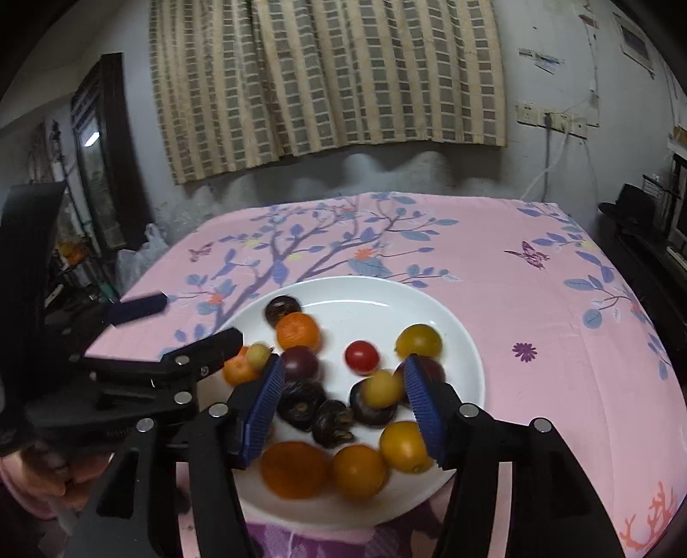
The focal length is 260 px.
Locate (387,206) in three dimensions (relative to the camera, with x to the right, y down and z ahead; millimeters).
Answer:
(82, -168, 493)

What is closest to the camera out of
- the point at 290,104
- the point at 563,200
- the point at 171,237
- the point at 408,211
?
the point at 408,211

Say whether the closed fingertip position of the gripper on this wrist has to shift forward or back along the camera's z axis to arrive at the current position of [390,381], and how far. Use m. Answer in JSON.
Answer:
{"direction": "forward", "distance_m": 0.044}

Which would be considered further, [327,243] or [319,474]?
[327,243]

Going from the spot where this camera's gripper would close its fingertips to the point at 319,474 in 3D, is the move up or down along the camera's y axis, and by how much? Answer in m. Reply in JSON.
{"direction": "down", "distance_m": 0.076}

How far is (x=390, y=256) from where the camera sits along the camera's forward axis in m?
0.370

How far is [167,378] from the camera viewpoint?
8.9cm

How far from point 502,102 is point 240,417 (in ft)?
3.064

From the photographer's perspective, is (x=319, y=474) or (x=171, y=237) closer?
(x=319, y=474)

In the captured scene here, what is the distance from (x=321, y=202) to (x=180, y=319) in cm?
39.2

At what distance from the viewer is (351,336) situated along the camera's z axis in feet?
0.864

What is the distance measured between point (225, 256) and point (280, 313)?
268 mm

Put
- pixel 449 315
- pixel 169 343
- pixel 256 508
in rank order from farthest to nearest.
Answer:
pixel 169 343
pixel 449 315
pixel 256 508

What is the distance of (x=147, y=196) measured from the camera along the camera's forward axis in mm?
1191

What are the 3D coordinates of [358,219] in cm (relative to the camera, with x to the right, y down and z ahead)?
(2.4, -13.5, 47.3)

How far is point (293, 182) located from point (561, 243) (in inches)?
38.07

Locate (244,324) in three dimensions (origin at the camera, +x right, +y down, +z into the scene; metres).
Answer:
(-0.110, 0.035, 0.273)

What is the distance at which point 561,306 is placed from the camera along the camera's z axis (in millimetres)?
235

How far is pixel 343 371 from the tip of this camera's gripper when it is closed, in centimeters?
11.0

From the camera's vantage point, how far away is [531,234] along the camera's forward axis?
37.0cm

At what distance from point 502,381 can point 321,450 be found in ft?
0.530

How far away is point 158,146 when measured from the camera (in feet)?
3.244

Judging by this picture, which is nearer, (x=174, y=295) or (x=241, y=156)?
(x=174, y=295)

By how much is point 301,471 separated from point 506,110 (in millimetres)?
952

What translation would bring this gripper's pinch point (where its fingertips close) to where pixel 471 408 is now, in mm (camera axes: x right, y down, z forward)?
(41, 2, -54)

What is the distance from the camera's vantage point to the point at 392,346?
0.245 meters

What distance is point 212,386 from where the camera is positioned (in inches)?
8.58
